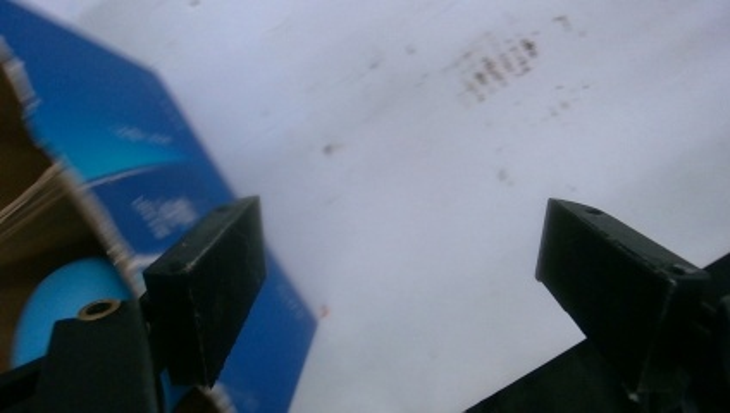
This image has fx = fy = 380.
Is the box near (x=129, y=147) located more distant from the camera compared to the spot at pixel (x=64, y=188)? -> yes
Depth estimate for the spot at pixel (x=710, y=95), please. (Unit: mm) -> ~300 millimetres
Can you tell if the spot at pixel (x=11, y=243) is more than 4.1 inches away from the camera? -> yes
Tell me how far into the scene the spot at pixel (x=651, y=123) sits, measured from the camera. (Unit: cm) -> ~30.3 centimetres
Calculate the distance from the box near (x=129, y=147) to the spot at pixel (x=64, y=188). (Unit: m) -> ~0.044 metres
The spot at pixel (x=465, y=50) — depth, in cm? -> ~29.5 centimetres
